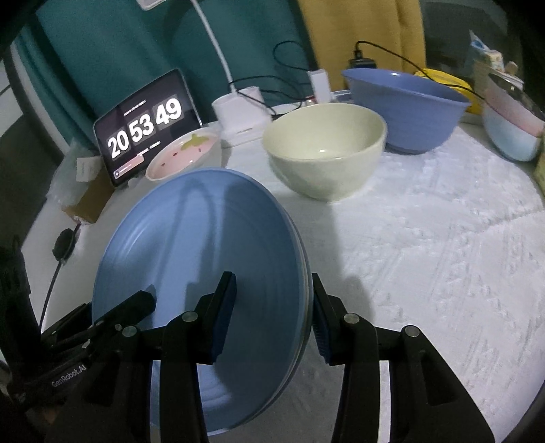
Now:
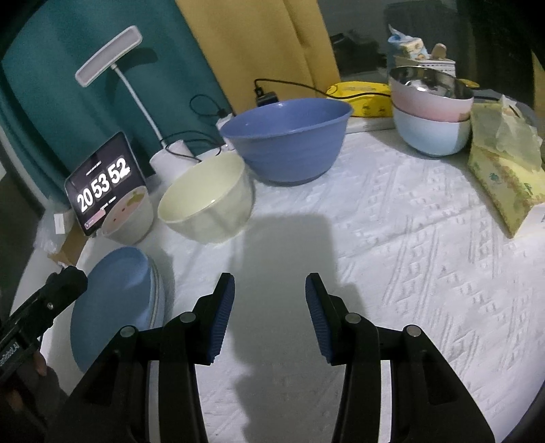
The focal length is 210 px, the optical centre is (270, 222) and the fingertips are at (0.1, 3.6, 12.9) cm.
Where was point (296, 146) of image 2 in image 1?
[431, 114]
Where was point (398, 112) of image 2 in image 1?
[492, 112]
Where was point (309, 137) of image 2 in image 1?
[441, 110]
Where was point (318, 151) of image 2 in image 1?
[440, 126]
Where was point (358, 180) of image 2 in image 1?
[460, 163]
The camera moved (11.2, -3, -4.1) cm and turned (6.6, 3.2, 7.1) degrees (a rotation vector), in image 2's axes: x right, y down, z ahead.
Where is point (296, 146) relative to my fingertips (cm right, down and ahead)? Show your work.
Same point in image 1: (431, 114)
Lens distortion: too large to triangulate
Estimated depth ≈ 18.9 cm
Right of the camera ≈ 2.5 cm
Down from the camera ≈ -7.2 cm
Offset = (right, down, depth) − fingertips = (2.5, -7.2, 18.9) − (0.1, 3.6, 12.9) = (2.4, -10.8, 6.0) cm
Between the fingers? no
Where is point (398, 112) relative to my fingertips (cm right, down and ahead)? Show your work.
Same point in image 1: (492, 112)
Lens distortion: too large to triangulate
Estimated depth ≈ 19.4 cm
Right of the camera ≈ 15.6 cm
Down from the camera ≈ -13.3 cm
Offset = (right, down, depth) − fingertips = (15.6, -13.3, 19.4) − (0.1, 3.6, 12.9) = (15.5, -16.9, 6.5) cm
Between the fingers? no
